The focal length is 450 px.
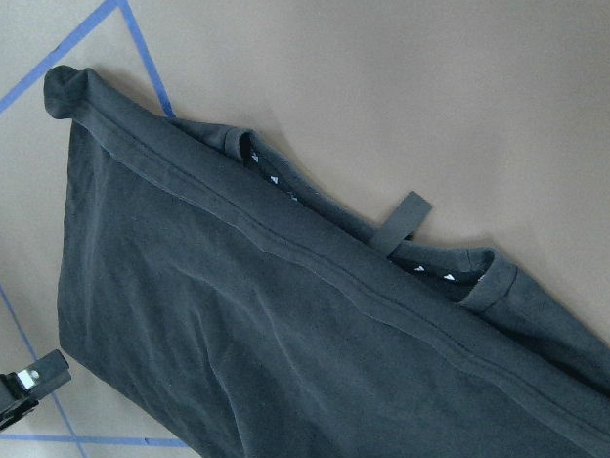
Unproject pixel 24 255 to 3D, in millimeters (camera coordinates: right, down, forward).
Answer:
(-322, 31, 519)

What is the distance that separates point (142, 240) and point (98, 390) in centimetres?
24.4

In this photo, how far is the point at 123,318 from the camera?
0.460 metres

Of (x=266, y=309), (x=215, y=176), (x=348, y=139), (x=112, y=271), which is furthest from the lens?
(x=112, y=271)

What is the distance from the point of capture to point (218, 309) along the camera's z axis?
38.8cm

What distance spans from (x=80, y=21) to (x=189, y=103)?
123mm

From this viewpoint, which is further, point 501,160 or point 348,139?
point 348,139

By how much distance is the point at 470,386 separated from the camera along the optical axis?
294 millimetres

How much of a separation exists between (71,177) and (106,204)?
0.047 m

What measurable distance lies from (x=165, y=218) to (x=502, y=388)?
285mm

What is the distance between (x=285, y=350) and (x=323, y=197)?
0.133 metres

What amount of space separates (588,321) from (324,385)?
0.615 ft

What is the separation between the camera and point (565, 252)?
0.246m

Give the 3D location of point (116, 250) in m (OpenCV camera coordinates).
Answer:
(-0.180, 0.020, 0.432)

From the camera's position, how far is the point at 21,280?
54.0 centimetres

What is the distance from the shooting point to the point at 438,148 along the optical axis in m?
0.260

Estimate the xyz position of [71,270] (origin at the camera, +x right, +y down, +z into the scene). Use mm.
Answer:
(-247, 44, 480)

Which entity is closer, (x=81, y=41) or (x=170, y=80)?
(x=170, y=80)

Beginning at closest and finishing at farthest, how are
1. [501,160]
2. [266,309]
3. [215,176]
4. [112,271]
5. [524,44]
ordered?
[524,44], [501,160], [215,176], [266,309], [112,271]

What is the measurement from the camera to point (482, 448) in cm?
30.4

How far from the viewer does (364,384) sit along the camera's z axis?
332mm

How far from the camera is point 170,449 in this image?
1.662ft

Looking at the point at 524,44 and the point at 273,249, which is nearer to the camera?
the point at 524,44
